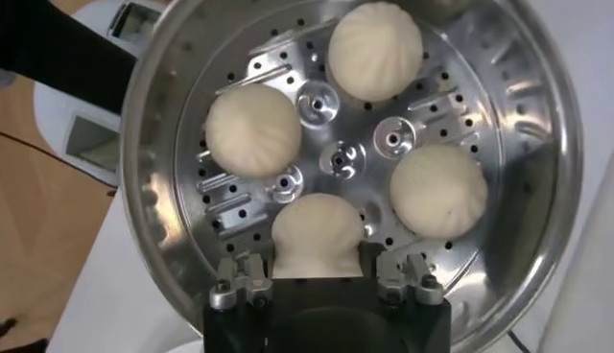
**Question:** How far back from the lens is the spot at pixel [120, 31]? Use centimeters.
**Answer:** 98.4

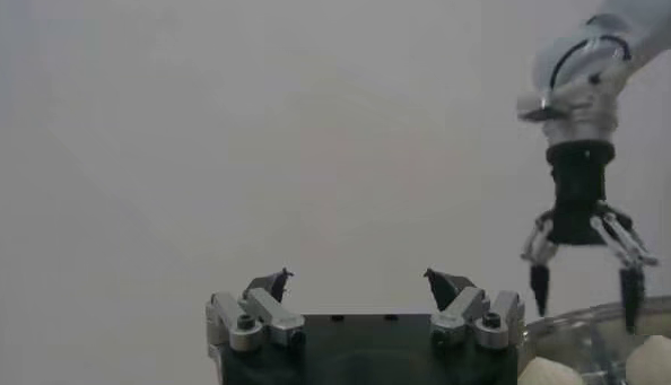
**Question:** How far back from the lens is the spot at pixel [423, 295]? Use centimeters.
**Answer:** 69.9

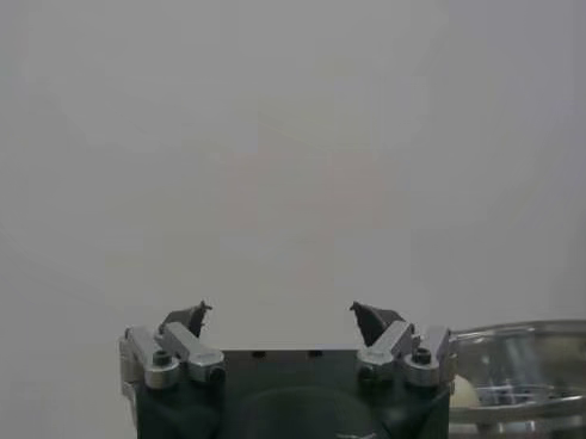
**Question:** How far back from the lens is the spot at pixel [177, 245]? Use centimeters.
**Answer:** 68.5

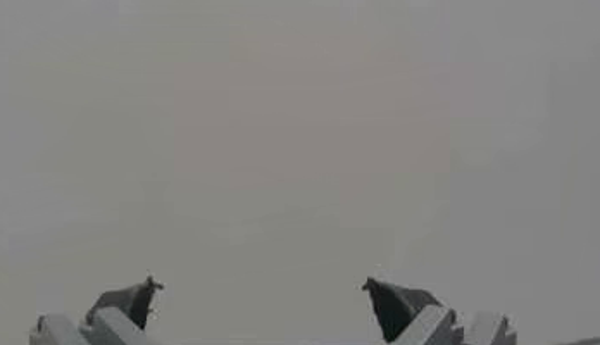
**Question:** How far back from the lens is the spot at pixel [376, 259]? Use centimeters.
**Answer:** 75.5

